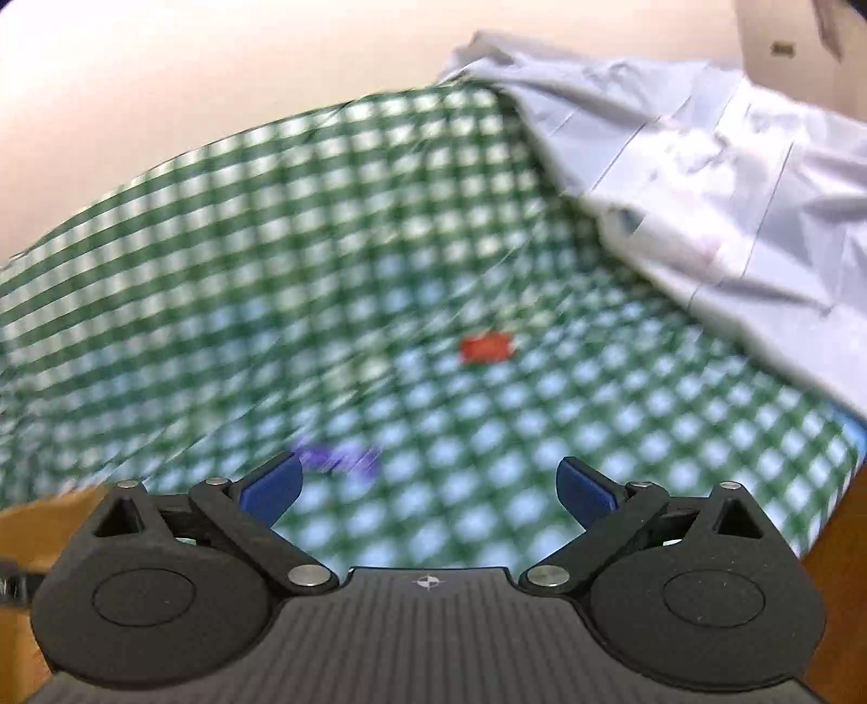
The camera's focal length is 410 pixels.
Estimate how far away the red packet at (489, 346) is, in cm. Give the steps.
Actual span ≈ 8.6 cm
Opposite edges: (460, 353), (513, 342)
Apparent span = √((513 - 460)² + (353 - 342)²) = 54 px
Depth = focal length × actual span / apparent span = 410 × 8.6 / 54 = 65.3 cm
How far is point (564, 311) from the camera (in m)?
0.676
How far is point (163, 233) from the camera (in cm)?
53.3
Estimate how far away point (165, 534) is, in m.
0.061
